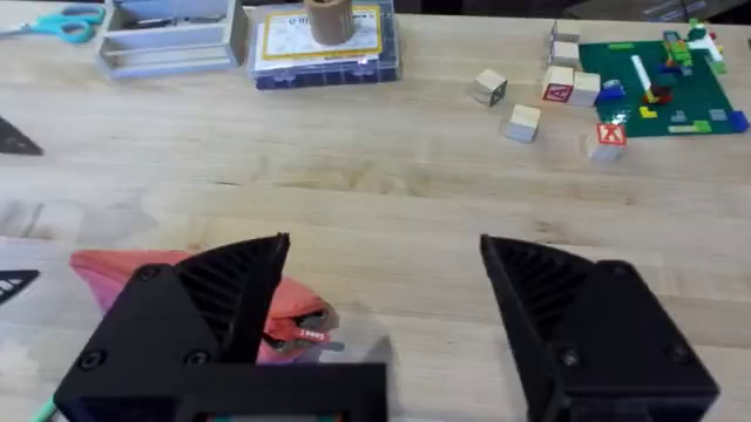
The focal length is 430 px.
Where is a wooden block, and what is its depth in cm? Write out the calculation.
Position in the image: (488, 86)
Edge pixels: (474, 79), (503, 96)
Size in the image = √((503 - 474)² + (96 - 79)²) = 34 px
True size ≈ 4.4 cm
Depth = focal length × true size / size in the image = 430 × 4.4 / 34 = 55.6 cm
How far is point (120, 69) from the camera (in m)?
0.601
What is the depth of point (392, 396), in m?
0.391
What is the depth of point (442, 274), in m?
0.445
